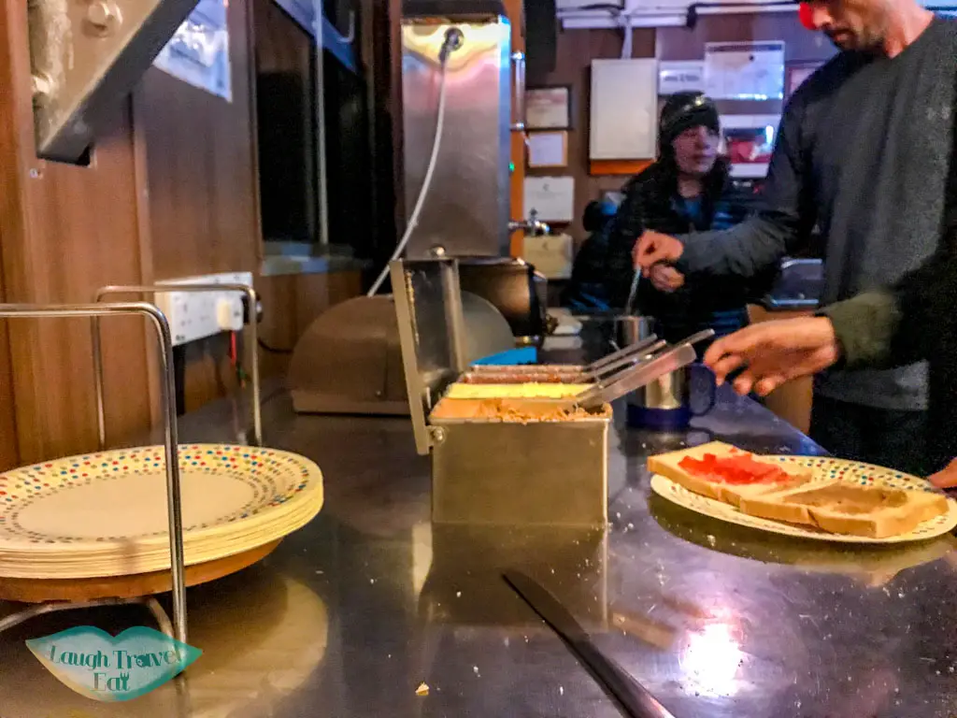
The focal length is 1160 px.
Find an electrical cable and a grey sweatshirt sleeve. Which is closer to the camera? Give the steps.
Electrical cable: at (433, 160), depth ≈ 226.9 cm
Grey sweatshirt sleeve: at (765, 224), depth ≈ 201.5 cm
Comparison: 201.5 < 226.9
Answer: grey sweatshirt sleeve
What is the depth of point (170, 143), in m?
1.629
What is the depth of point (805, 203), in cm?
197.4
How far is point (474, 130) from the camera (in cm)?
228.4
